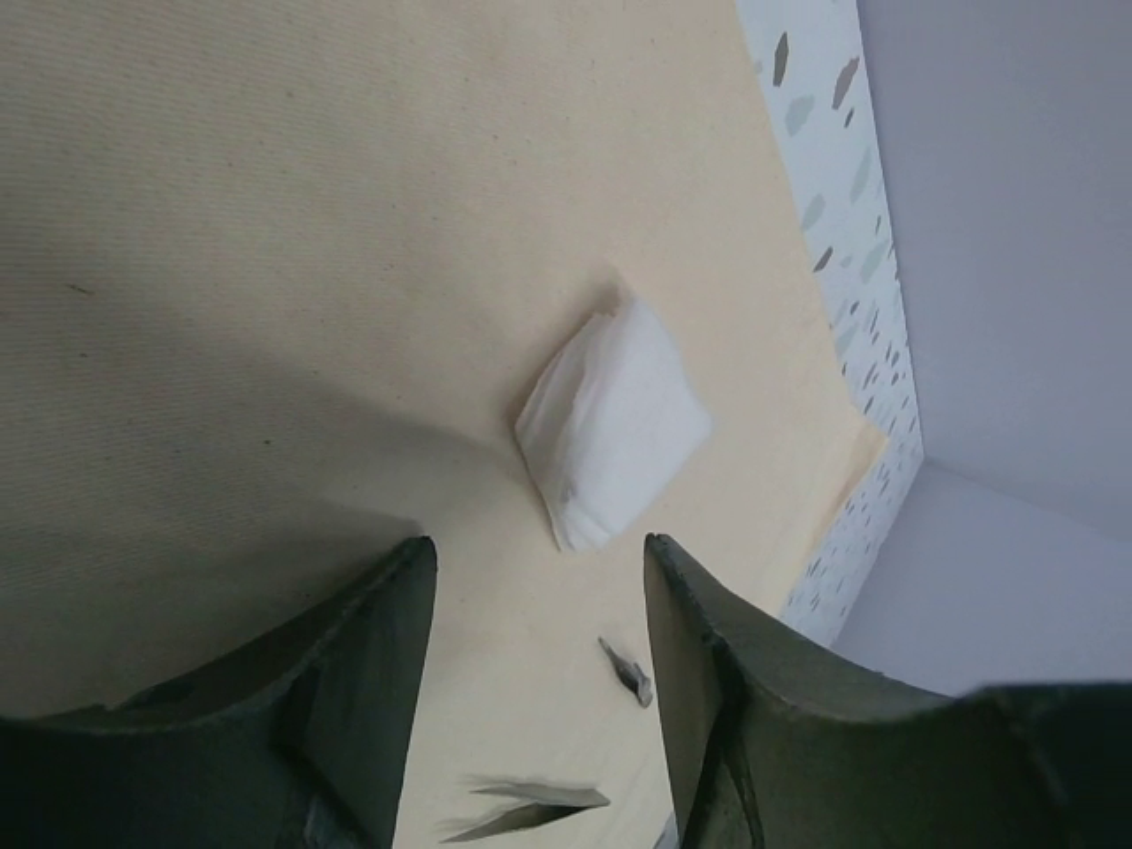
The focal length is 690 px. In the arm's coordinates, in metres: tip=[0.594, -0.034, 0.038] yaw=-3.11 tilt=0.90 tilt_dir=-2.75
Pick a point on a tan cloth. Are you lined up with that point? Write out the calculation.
Tan cloth: at (308, 234)
Spot straight below the gripper: (482, 510)
Gap right in the image ≈ -0.031 m
Gap up in the image ≈ 0.070 m
Image right, in the arm's axes = (cos(yaw), sin(yaw)) = (cos(-3.11), sin(-3.11)) = (-1.000, -0.032)
Image up, in the arm's axes = (-sin(yaw), cos(yaw)) = (0.032, -1.000)
Move = gap right × image right + gap up × image up = -0.031 × (-1.000, -0.032) + 0.070 × (0.032, -1.000) = (0.033, -0.069) m
Target = tip + move = (0.594, -0.034) + (0.033, -0.069) = (0.627, -0.103) m
Distance to move = √(0.033² + (-0.069)²) = 0.076 m
Lined up (within 0.02 m)? 0.076 ≥ 0.02, so no
